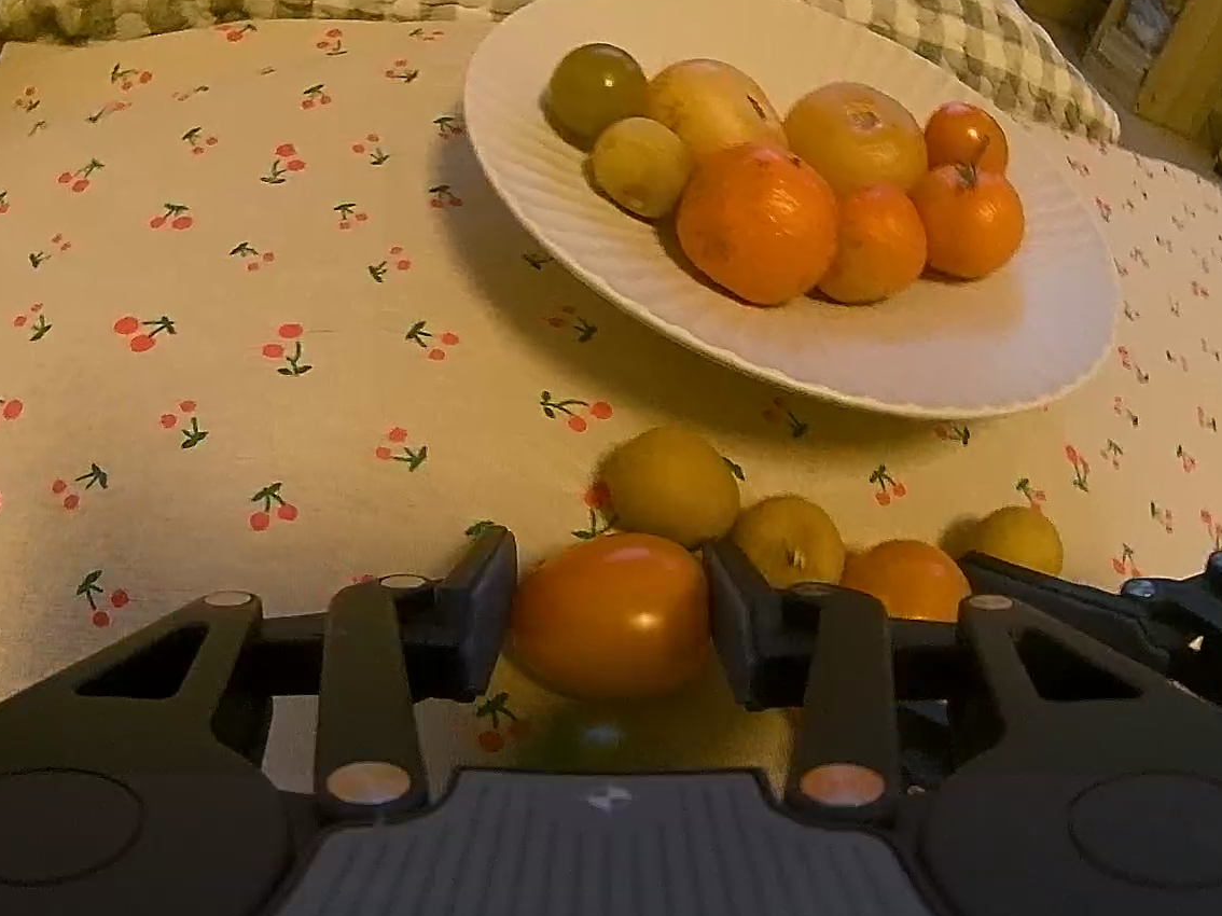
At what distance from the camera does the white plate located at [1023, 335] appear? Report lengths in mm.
204 mm.
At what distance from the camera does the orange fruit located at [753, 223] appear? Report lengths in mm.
190 mm.
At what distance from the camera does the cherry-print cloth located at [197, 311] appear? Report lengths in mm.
192 mm.
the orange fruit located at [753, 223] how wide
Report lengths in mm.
I'd say 42 mm.
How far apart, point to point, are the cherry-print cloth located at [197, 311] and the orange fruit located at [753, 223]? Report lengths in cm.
Just about 14.4 cm.
